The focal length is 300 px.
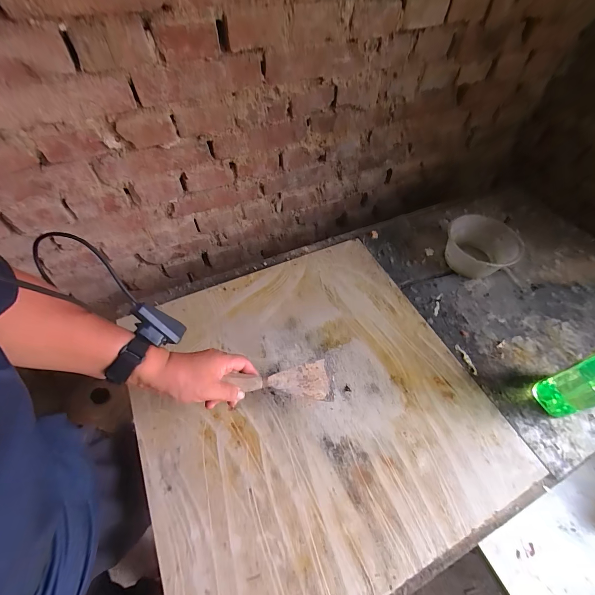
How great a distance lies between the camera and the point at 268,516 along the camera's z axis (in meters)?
0.45

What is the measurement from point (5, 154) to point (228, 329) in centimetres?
50.0

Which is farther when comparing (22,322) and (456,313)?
(456,313)

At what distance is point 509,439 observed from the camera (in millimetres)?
519

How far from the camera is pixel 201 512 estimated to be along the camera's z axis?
0.45 metres

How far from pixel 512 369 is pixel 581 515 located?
398 mm

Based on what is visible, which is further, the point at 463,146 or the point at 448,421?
the point at 463,146

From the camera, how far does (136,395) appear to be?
539 millimetres

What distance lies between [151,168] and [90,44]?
221 millimetres

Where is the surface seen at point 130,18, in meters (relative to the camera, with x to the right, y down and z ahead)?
(-0.269, -0.449, 0.485)

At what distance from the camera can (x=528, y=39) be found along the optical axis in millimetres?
751

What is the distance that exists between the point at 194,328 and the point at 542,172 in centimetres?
119.9

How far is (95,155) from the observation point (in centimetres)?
59.8

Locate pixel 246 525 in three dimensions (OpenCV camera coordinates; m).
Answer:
(-0.076, 0.339, 0.446)

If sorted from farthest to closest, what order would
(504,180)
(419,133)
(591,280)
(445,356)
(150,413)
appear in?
(504,180)
(419,133)
(591,280)
(445,356)
(150,413)

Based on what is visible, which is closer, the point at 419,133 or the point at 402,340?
the point at 402,340

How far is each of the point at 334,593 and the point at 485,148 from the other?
1251 mm

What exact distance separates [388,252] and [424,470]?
0.49 m

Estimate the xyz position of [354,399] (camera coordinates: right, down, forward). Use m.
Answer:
(0.105, 0.187, 0.552)

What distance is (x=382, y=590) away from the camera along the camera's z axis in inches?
16.04

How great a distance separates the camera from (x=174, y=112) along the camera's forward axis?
1.962 ft

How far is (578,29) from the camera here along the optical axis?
767mm

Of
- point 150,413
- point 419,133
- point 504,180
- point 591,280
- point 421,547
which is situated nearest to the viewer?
point 421,547
